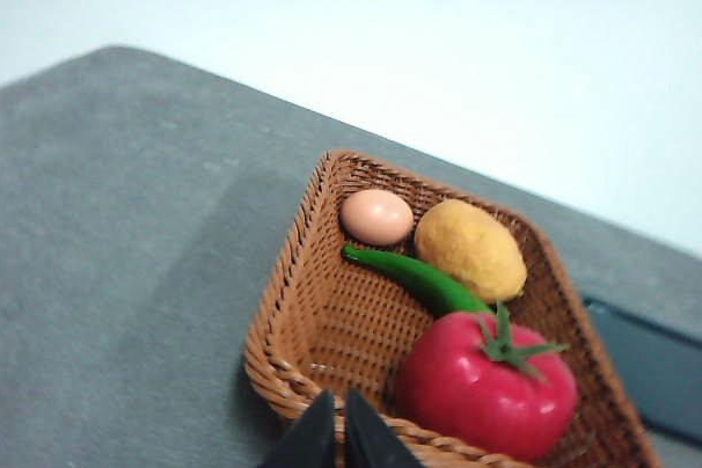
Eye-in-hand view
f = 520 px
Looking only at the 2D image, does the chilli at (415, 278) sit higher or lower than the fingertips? Higher.
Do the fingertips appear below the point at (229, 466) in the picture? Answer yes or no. No.
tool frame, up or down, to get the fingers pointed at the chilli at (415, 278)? Down.
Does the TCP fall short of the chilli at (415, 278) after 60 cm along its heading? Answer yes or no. No.
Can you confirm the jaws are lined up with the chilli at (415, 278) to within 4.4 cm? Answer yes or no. No.
